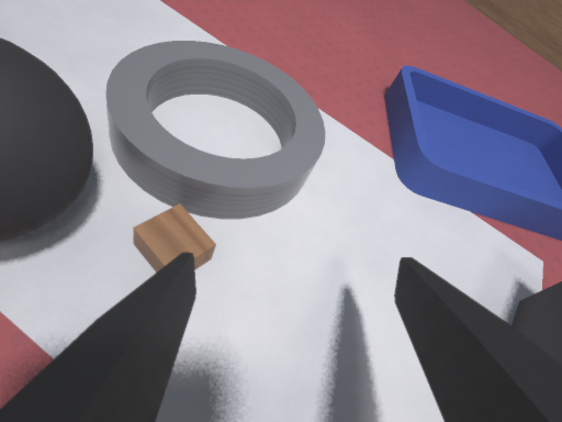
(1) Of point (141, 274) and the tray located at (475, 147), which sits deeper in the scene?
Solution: the tray located at (475, 147)
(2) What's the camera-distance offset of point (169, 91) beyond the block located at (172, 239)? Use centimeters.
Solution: 6.1 cm
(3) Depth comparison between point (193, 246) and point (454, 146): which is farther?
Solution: point (454, 146)
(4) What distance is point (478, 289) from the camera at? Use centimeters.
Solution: 19.0 cm
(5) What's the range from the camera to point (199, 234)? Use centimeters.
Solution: 14.1 cm
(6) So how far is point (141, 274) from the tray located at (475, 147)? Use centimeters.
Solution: 26.3 cm
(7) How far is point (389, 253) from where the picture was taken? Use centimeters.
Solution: 18.5 cm
